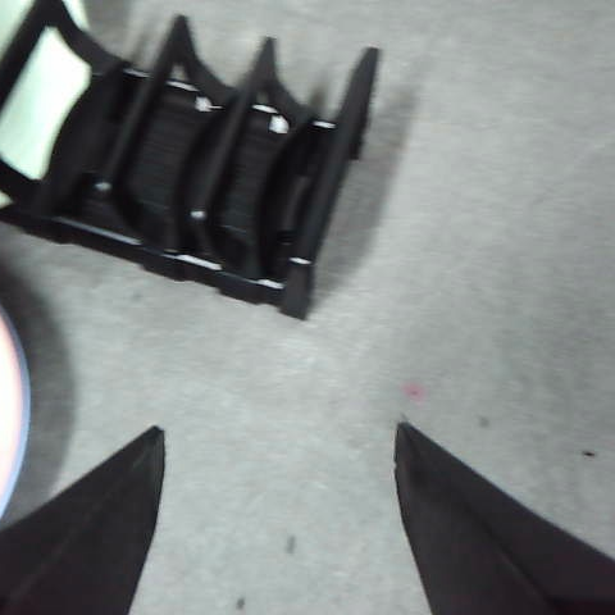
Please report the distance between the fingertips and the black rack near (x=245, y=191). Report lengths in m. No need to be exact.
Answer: about 0.23 m
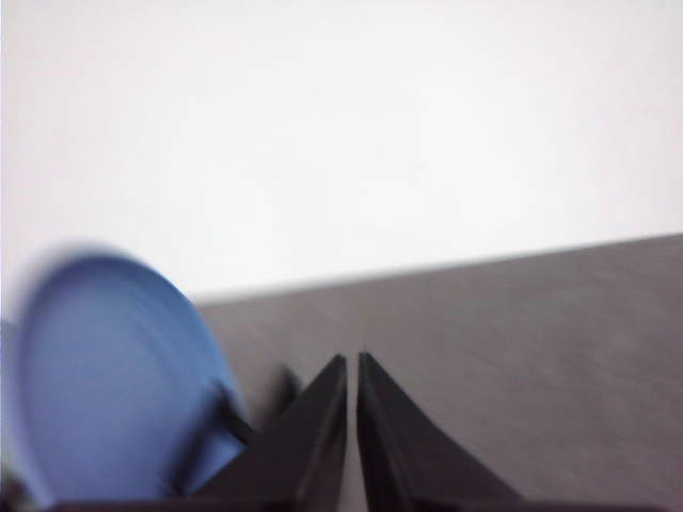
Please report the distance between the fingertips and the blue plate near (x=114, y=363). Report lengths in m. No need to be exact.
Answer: about 0.26 m
